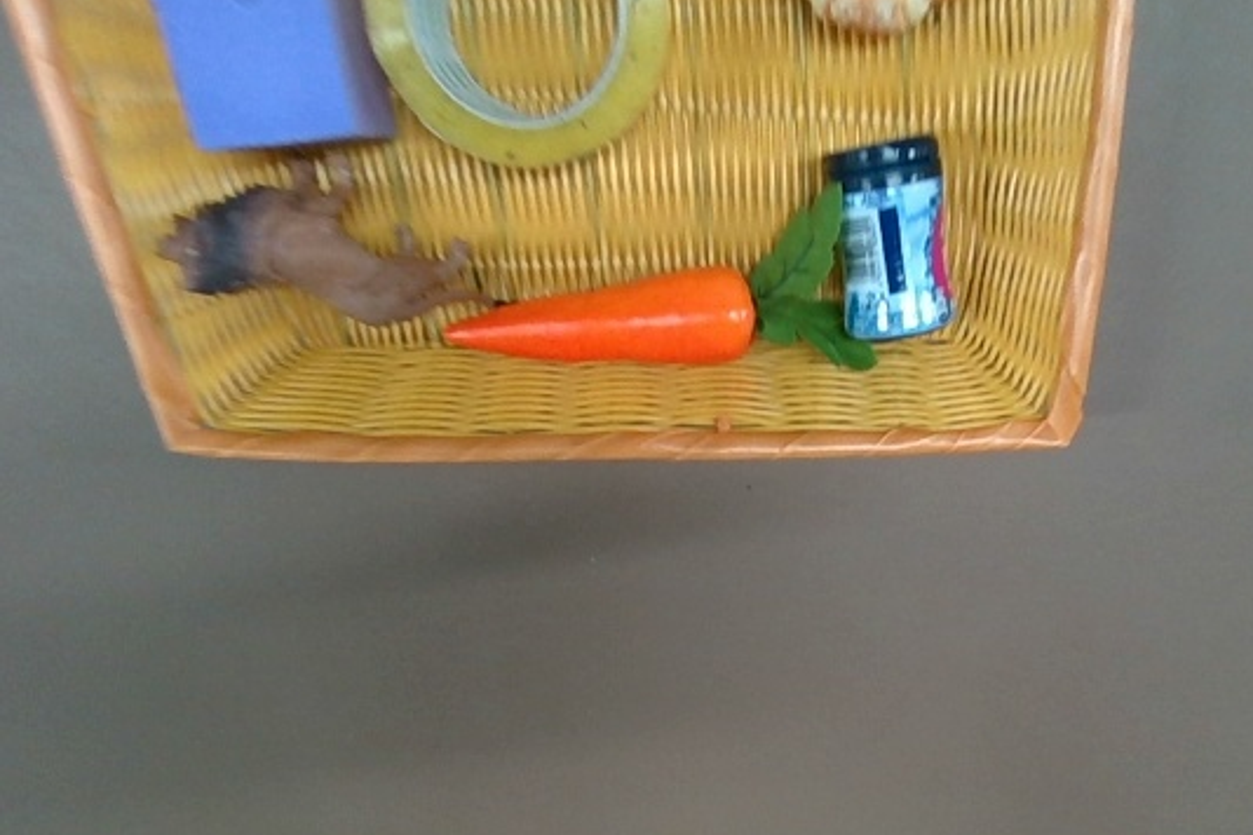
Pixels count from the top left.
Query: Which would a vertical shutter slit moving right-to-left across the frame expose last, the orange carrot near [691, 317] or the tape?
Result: the tape
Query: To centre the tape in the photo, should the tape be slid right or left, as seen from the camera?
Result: right
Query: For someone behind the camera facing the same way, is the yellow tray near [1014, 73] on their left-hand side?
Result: no
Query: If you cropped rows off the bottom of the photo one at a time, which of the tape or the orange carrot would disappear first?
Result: the orange carrot
